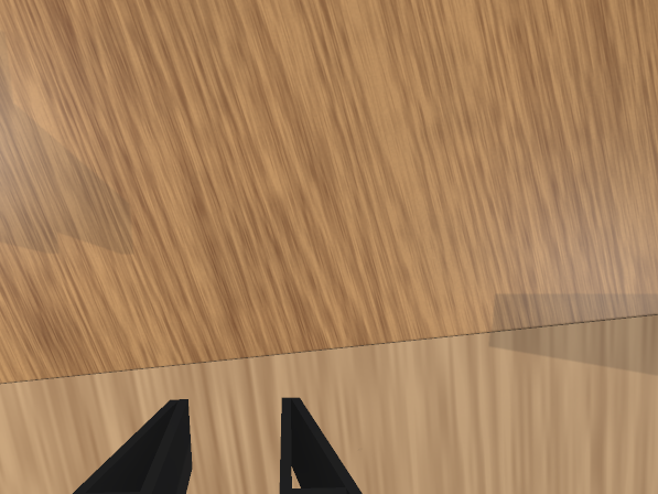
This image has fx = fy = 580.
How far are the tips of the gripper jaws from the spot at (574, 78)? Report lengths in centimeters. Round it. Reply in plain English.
Straight-line range from the fingertips to the spot at (574, 78): 13 cm.

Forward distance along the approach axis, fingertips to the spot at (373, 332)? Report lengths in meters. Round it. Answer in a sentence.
Counting only the direction the gripper points, the spot at (373, 332) is ahead of the jaw tips by 0.07 m.

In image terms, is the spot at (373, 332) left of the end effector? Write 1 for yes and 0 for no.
0

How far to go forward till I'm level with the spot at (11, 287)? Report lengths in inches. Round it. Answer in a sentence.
The gripper's remaining advance to be level with the spot at (11, 287) is 3 in.

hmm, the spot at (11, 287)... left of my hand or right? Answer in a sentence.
With the gripper as reference, the spot at (11, 287) sits to the left.

